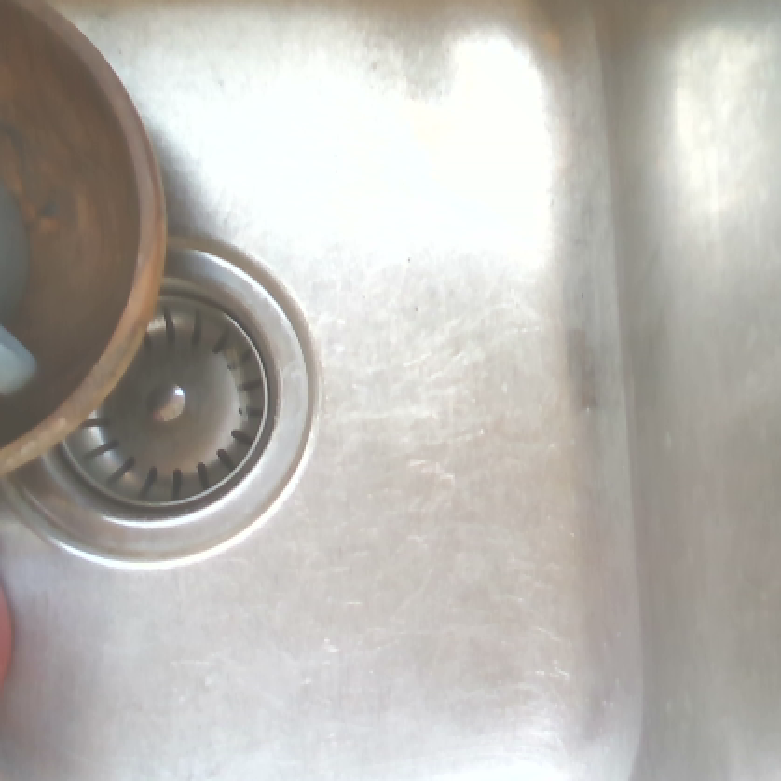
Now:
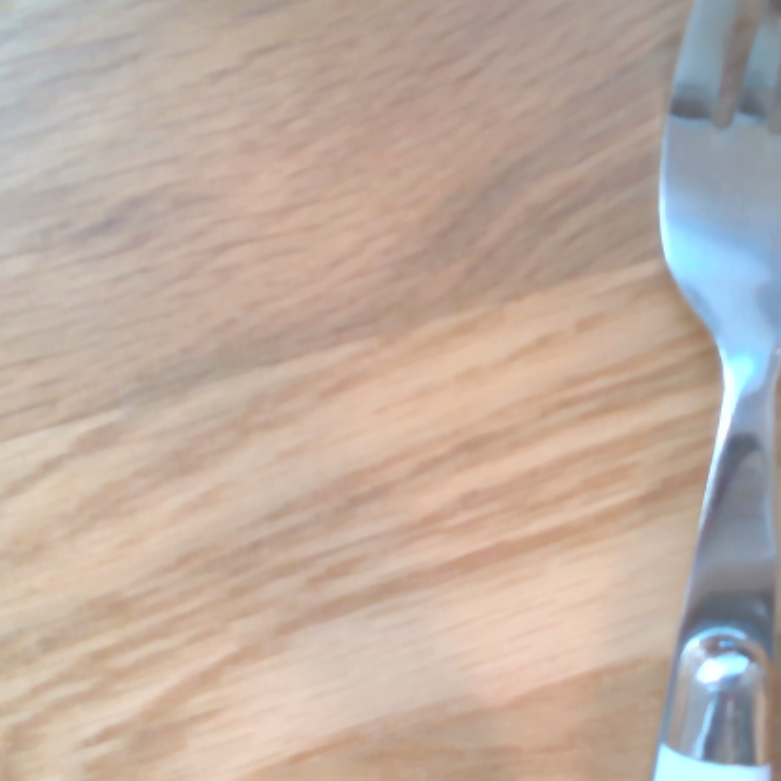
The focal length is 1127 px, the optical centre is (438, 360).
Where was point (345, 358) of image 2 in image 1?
out of view
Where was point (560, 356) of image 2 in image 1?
out of view
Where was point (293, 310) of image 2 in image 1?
out of view
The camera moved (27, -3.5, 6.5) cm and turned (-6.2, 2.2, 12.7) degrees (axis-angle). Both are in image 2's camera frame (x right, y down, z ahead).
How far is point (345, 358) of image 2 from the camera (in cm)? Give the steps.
In image 1: out of view, so can't triangulate
Depth ≈ 16.7 cm
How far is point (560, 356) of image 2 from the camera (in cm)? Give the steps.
In image 1: out of view, so can't triangulate
Depth ≈ 16.7 cm
